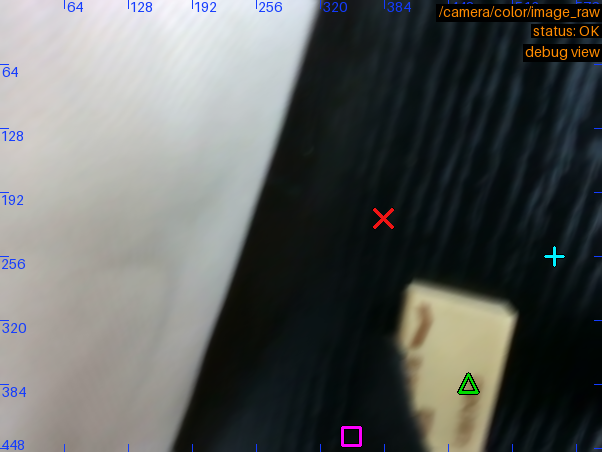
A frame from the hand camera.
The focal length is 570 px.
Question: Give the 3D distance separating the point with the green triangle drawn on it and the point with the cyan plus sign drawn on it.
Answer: 2.9 cm

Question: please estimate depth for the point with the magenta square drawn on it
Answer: 7.4 cm

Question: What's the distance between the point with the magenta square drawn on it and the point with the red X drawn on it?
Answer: 5.1 cm

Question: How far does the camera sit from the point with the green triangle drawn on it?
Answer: 10.4 cm

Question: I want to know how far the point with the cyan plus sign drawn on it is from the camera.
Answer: 10.9 cm

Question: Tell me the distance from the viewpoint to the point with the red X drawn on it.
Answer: 11.4 cm

